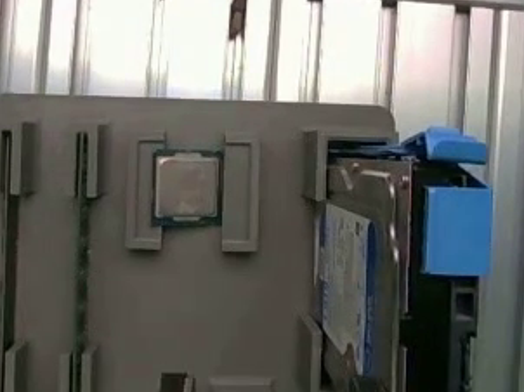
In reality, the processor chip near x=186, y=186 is 31 mm wide.
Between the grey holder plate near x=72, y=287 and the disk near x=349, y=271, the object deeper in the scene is the grey holder plate.
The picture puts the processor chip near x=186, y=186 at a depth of 341 mm.
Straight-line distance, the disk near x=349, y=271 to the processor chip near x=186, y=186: 102 mm.
